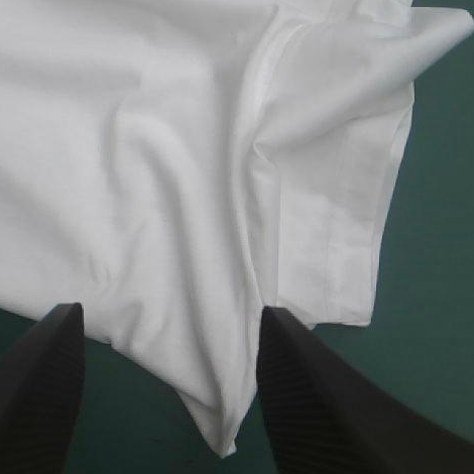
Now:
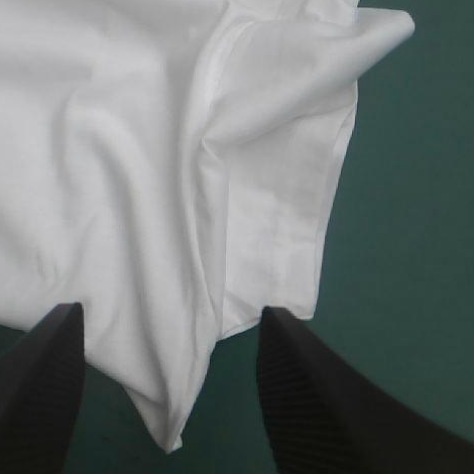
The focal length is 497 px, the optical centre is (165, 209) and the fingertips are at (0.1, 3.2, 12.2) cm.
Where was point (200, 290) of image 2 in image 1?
[252, 295]
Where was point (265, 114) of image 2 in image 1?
[318, 117]
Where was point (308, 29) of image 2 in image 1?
[361, 30]
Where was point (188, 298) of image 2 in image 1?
[240, 302]
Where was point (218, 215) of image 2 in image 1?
[270, 219]
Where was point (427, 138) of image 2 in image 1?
out of view
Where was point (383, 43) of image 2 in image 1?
[441, 43]
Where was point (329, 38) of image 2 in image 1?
[383, 39]
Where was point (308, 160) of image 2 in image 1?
[362, 163]
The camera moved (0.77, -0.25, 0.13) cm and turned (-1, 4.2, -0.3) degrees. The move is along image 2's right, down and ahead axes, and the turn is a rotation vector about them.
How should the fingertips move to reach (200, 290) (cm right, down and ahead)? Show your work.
In image 1: (252, 295)
Lens distortion: small
Corrected for the turn = (252, 295) rotated by (1, -4.2, 0.3) degrees = (214, 286)
Shift in x = 214 − 200 = 14 px
Pixels from centre = 214 − 165 = 49 px
Depth = (focal length × move right − pixels from centre × move ahead) / shift = (497 × 0.77 − 49 × 0.13) / 14 = (382.69 − 6.37) / 14 = 376.32 / 14 = 26.9 cm
Right of the camera = (x − centre x) × depth / focal length = (200 − 165) × 26.9 / 497 = 1.9 cm
Down from the camera = (y − centre y) × depth / focal length = (290 − 209) × 26.9 / 497 = 4.4 cm
From the fingertips = (right, down, depth) − fingertips = (1.9, 4.4, 26.9) − (0.1, 3.2, 12.2) = (1.8, 1.2, 14.7) cm
Is that point where the fingertips would close? no
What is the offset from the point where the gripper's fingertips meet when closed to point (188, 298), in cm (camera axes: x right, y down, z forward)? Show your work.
In image 1: (240, 302)
Lens distortion: small
Corrected for the turn = (240, 302) rotated by (1, -4.2, 0.3) degrees = (202, 293)
Shift in x = 202 − 188 = 14 px
Pixels from centre = 202 − 165 = 37 px
Depth = (focal length × move right − pixels from centre × move ahead) / shift = (497 × 0.77 − 37 × 0.13) / 14 = (382.69 − 4.81) / 14 = 377.88 / 14 = 27.0 cm
Right of the camera = (x − centre x) × depth / focal length = (188 − 165) × 27.0 / 497 = 1.2 cm
Down from the camera = (y − centre y) × depth / focal length = (298 − 209) × 27.0 / 497 = 4.8 cm
From the fingertips = (right, down, depth) − fingertips = (1.2, 4.8, 27.0) − (0.1, 3.2, 12.2) = (1.1, 1.6, 14.8) cm
Is that point where the fingertips would close? no
